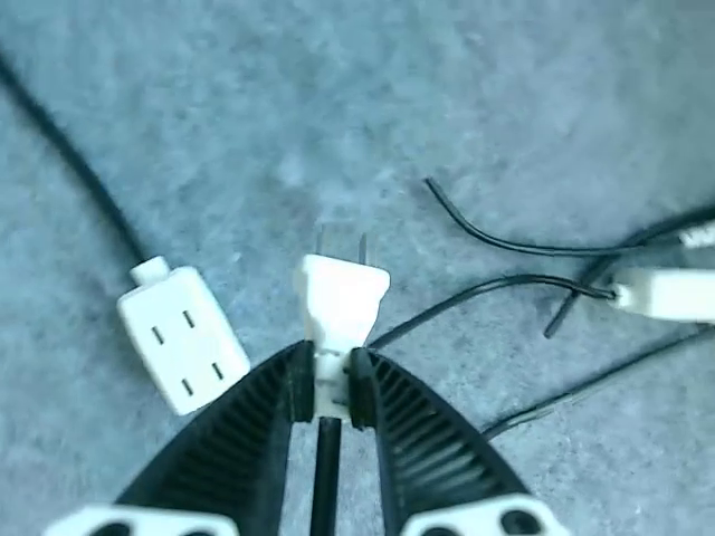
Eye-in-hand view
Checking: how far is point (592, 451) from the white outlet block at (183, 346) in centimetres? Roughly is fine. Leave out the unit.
19

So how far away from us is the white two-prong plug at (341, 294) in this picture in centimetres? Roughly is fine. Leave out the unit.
13

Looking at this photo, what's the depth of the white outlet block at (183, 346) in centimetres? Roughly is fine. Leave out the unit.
18

